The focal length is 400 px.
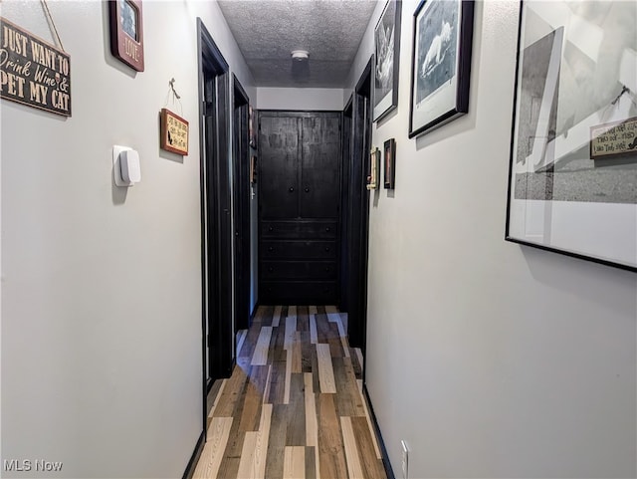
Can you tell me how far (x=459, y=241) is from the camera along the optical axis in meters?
1.06

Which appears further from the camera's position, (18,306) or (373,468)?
(373,468)

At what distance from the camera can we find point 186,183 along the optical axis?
1.71 metres

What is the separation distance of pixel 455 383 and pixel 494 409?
0.22 m

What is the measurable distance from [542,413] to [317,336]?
121 inches

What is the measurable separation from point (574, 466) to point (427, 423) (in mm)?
745

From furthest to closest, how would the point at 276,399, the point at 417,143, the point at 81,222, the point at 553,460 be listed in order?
the point at 276,399 > the point at 417,143 > the point at 81,222 > the point at 553,460

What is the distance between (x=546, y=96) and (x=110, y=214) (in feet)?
3.37

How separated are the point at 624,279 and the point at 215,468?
193 cm

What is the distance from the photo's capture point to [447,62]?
3.58 ft

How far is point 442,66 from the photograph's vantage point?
1133mm

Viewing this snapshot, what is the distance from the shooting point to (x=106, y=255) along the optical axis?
3.43 ft

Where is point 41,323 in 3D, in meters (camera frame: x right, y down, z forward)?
(-0.55, 0.16, 0.79)

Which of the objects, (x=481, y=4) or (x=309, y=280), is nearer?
(x=481, y=4)

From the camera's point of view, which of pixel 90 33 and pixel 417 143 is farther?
pixel 417 143

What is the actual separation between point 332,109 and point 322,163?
1.97ft

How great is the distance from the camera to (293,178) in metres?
4.41

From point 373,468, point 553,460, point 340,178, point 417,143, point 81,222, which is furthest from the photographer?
point 340,178

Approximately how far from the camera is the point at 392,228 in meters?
1.85

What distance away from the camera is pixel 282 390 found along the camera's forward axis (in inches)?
104

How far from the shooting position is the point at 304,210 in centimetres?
445

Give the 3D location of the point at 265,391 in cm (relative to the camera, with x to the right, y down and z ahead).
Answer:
(-35, 100, 262)

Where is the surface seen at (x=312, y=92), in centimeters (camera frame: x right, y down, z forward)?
(-7, -161, 435)
